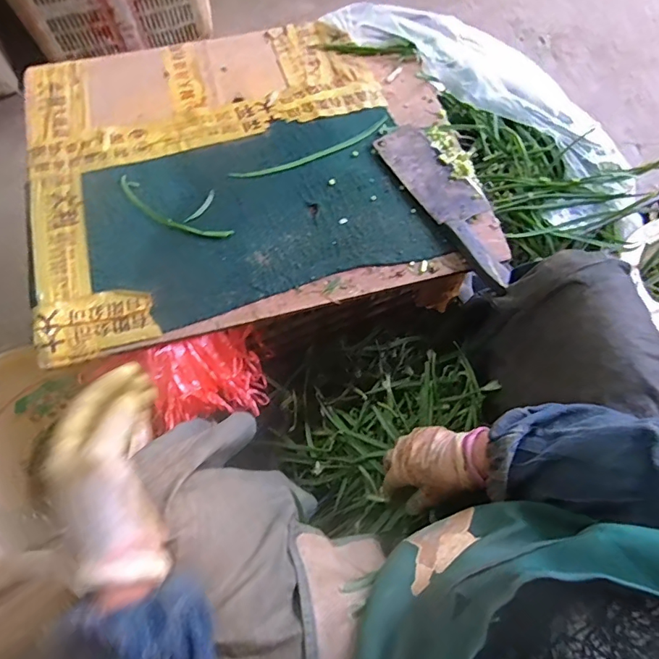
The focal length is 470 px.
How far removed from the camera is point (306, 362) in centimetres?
84.6

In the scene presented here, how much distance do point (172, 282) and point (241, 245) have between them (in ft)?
0.325

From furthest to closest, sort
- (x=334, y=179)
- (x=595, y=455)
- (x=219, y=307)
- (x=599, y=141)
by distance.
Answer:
(x=599, y=141) > (x=334, y=179) > (x=219, y=307) > (x=595, y=455)

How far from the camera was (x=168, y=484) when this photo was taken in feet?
1.341

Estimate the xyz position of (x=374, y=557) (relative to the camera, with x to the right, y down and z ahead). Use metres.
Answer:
(0.046, 0.236, 0.484)

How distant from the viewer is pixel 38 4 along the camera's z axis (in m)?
1.023

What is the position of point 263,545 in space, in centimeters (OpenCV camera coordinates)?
(-6.0, 19.7, 42.4)

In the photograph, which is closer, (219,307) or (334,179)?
(219,307)

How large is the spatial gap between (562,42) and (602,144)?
77.6 cm

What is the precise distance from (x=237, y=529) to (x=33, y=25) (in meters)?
1.211

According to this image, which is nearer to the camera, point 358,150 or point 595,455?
point 595,455

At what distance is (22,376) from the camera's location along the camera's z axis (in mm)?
682

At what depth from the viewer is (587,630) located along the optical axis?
0.751 ft

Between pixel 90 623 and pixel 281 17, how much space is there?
1597mm

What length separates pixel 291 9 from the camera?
4.610 feet

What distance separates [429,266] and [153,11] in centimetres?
100.0

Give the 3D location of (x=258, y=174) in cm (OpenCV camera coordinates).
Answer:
(-9.9, -21.7, 65.4)

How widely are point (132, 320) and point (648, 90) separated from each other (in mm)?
1340

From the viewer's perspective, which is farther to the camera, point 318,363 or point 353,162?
point 318,363

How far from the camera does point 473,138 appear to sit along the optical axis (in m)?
0.805

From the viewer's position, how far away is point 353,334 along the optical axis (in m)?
0.851

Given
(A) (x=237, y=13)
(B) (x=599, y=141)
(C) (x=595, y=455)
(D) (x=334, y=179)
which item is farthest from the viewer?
(A) (x=237, y=13)

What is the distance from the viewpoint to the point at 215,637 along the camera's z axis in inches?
14.37
